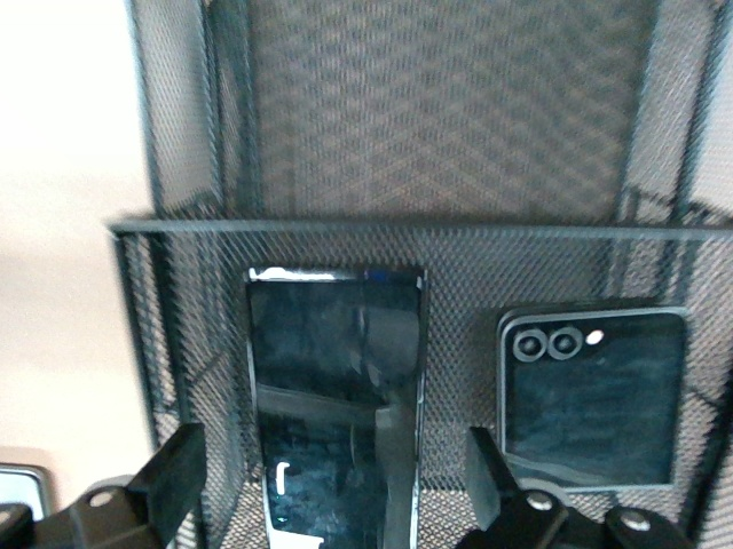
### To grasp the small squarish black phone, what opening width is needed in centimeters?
Approximately 7.8 centimetres.

